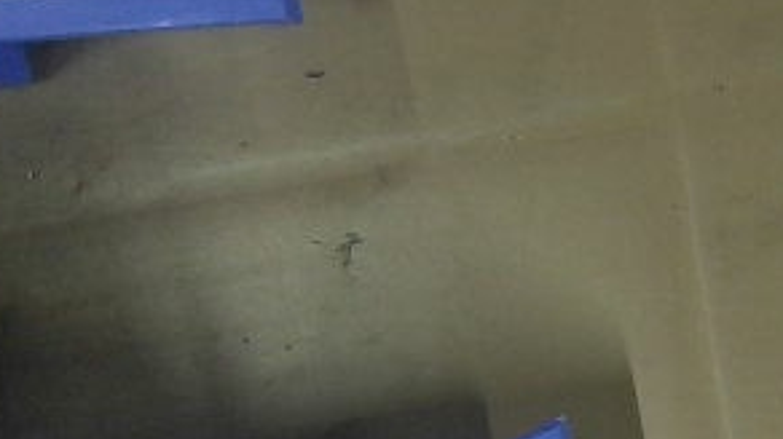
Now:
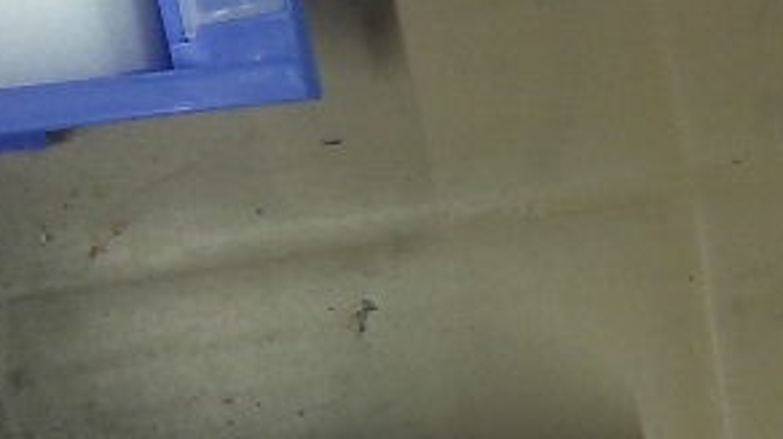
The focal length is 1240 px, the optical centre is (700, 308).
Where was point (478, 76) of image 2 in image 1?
[459, 5]
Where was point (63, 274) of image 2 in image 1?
[48, 210]
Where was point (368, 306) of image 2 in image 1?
[353, 238]
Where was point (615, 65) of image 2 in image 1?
out of view
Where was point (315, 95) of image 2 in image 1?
[295, 18]
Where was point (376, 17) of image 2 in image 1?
out of view
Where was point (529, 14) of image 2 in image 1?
out of view
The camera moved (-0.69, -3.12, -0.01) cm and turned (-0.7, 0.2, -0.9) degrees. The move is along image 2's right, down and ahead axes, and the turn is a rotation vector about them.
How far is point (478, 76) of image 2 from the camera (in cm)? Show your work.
Match in image 1: (459, 5)
Lens distortion: small
Without the rotation = (459, 5) rotated by (0.7, -0.2, 0.9) degrees = (459, -15)
Parallax in y = -15 - 76 = -91 px
Pixels from centre = -15 - 308 = -323 px
Depth = (focal length * move down - pixels from centre * move ahead) / parallax = (1240 * (-3.12) - (-323) * (-0.01)) / (-91) = (-3868.8 - 3.23) / (-91) = -3872.03 / (-91) = 42.5 cm
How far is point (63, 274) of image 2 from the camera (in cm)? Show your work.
Match in image 1: (48, 210)
Lens distortion: small
Without the rotation = (48, 210) rotated by (0.7, -0.2, 0.9) degrees = (43, 184)
Parallax in y = 184 - 274 = -90 px
Pixels from centre = 184 - 308 = -124 px
Depth = (focal length * move down - pixels from centre * move ahead) / parallax = (1240 * (-3.12) - (-124) * (-0.01)) / (-90) = (-3868.8 - 1.24) / (-90) = -3870.04 / (-90) = 43.0 cm
